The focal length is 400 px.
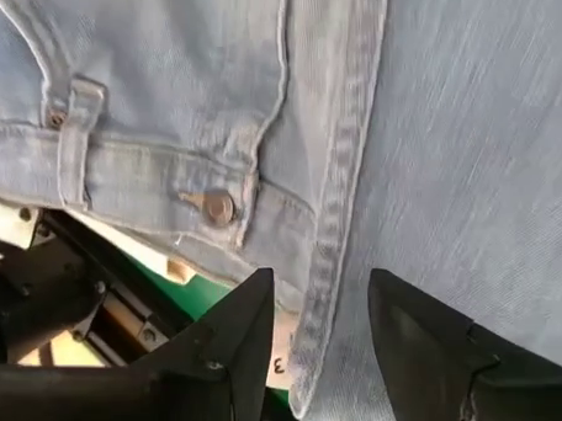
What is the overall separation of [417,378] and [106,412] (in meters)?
0.055

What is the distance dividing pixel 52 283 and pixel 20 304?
1.9cm

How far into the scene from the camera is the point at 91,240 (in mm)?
258

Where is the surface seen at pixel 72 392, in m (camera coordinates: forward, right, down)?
(0.035, -0.019, 0.016)

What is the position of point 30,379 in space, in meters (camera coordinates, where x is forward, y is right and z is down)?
(0.034, -0.022, 0.015)

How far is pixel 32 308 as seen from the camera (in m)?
0.211

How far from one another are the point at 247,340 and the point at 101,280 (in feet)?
0.700

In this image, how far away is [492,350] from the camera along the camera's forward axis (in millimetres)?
62

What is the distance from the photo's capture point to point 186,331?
0.218ft

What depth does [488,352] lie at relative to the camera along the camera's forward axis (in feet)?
0.198

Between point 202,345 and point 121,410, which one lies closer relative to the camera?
point 121,410

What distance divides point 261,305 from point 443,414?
37 millimetres

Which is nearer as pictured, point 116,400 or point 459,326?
point 116,400

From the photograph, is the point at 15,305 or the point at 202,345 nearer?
the point at 202,345

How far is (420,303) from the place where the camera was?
79 millimetres

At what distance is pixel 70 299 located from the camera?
0.765 ft

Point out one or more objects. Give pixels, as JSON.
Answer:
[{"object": "buttoned waistband", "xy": [219, 208]}]

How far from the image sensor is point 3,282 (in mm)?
207
